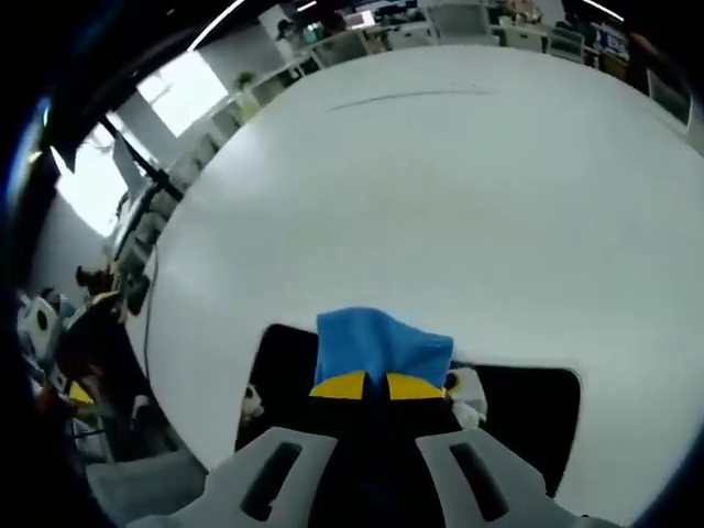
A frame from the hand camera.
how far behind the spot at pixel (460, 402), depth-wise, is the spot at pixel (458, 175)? About 81 millimeters
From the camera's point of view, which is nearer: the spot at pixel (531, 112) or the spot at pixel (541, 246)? The spot at pixel (541, 246)
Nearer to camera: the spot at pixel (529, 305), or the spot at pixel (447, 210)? The spot at pixel (529, 305)
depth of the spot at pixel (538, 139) About 176 millimeters
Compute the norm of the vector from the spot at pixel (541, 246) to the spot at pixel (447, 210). About 81 millimeters
